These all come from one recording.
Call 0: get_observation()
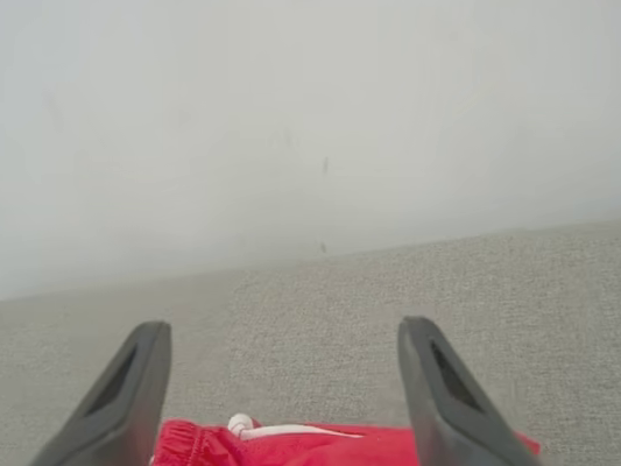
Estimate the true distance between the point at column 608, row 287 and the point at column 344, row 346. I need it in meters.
0.154
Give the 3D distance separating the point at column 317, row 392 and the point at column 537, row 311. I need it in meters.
0.133
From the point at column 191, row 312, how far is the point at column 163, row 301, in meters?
0.043
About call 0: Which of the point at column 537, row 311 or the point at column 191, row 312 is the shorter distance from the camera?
point at column 537, row 311
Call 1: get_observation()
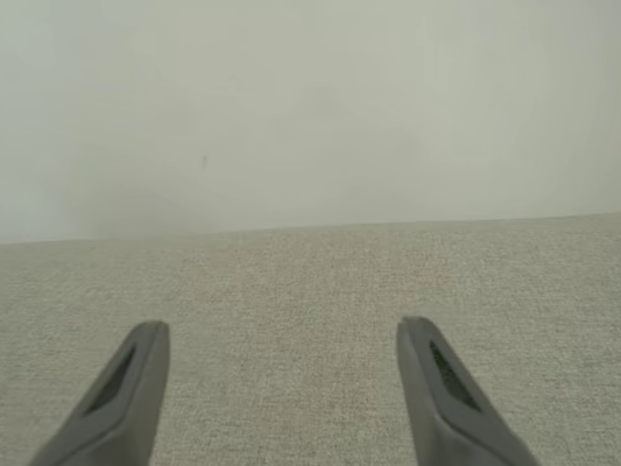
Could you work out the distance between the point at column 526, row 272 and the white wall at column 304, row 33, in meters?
0.299
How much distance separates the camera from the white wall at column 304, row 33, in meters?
0.494
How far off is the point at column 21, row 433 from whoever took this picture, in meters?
0.205
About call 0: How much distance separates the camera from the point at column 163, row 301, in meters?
0.460
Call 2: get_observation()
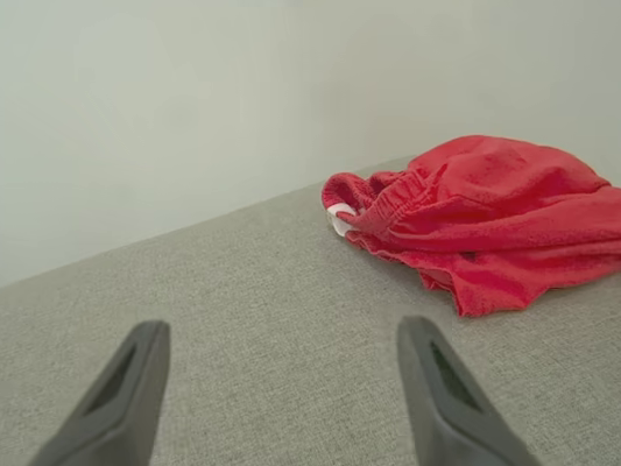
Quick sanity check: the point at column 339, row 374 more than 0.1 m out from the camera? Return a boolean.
True
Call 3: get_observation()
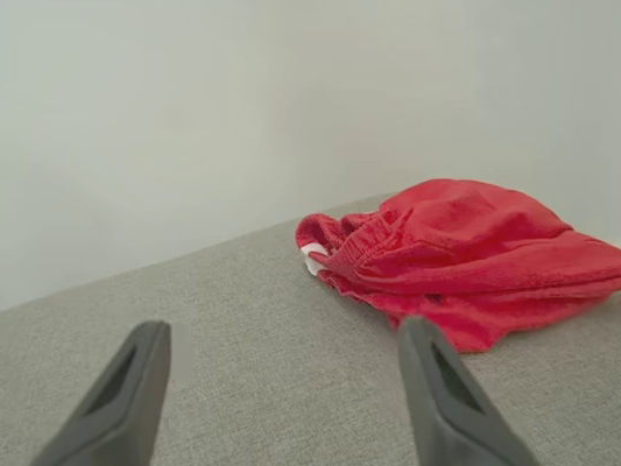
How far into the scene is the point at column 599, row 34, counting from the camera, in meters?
0.765
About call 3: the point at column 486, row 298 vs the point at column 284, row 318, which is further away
point at column 284, row 318
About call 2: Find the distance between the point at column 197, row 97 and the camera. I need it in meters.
0.637
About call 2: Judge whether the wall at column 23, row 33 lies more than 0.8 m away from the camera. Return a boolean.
False
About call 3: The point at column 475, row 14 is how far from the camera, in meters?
0.711
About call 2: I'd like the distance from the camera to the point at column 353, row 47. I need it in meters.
0.669
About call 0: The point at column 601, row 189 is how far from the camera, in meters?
0.538
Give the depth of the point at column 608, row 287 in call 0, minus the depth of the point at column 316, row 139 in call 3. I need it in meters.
-0.369
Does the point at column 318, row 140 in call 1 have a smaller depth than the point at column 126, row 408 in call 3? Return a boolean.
False
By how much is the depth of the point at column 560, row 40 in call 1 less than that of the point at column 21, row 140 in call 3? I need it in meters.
0.125
